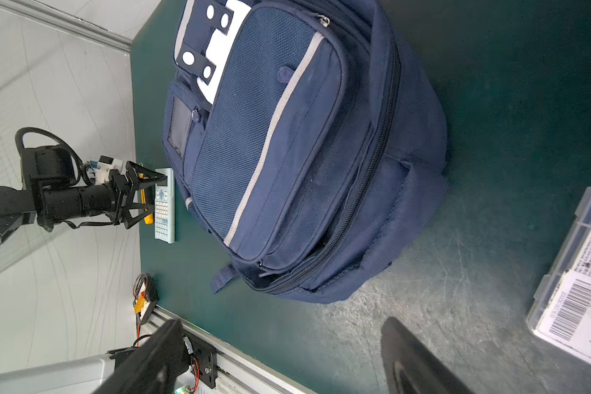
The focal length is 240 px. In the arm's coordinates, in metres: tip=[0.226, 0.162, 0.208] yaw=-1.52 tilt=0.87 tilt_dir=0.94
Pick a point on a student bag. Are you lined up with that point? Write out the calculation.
Student bag: at (297, 152)
Where the gripper would land if it went straight down: (413, 253)
Error right in the image ≈ -0.066 m
Error up in the image ≈ 0.089 m
Image right, in the arm's axes = (cos(yaw), sin(yaw)) = (cos(-1.52), sin(-1.52)) = (0.051, -0.999)
Image up, in the arm's axes = (-sin(yaw), cos(yaw)) = (0.999, 0.051)
Move = error right × image right + error up × image up = -0.066 × (0.051, -0.999) + 0.089 × (0.999, 0.051) = (0.086, 0.070) m
Target = tip + move = (0.226, 0.162) + (0.086, 0.070) = (0.312, 0.232) m
Length of the move = √(0.086² + 0.070²) = 0.111 m
Lined up (within 0.02 m)? 0.111 ≥ 0.02, so no
